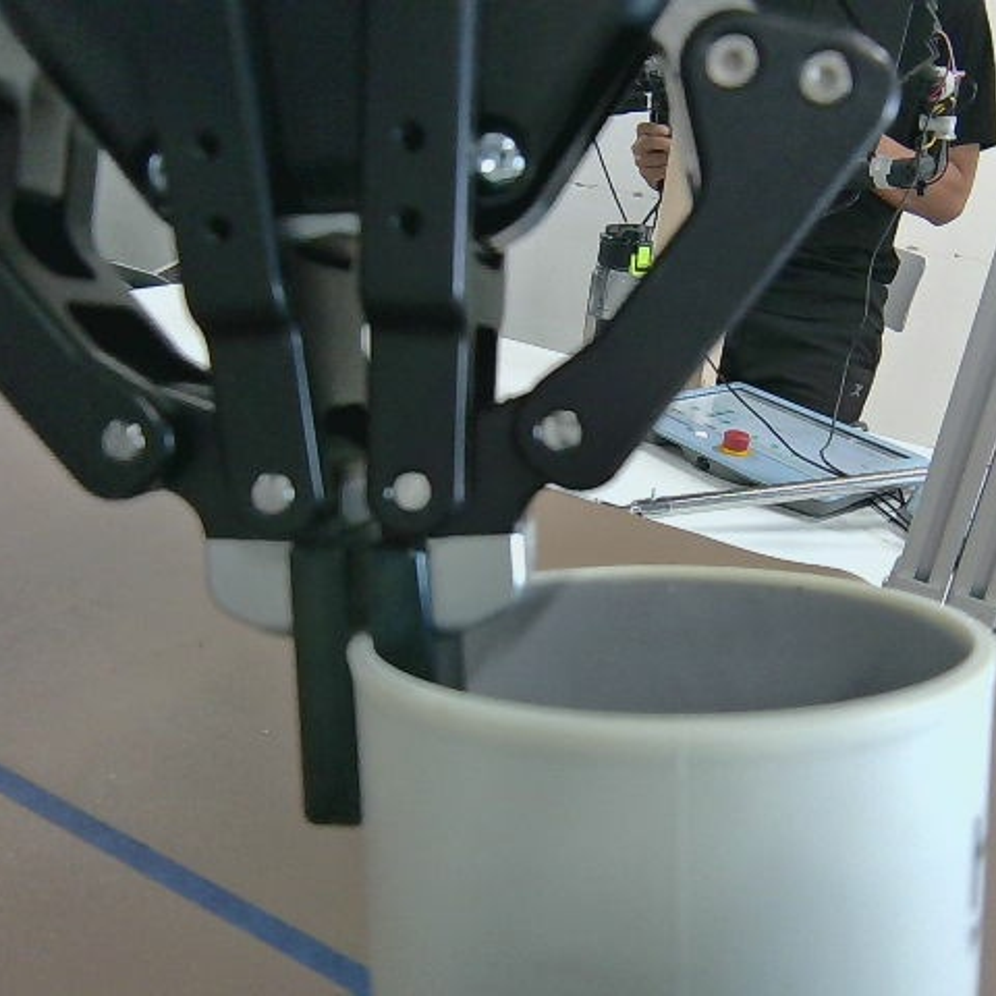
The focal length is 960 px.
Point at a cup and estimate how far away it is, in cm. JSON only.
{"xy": [698, 779], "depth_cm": 9.4}
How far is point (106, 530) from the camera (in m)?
0.559
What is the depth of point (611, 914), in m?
0.098
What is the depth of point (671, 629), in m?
0.160
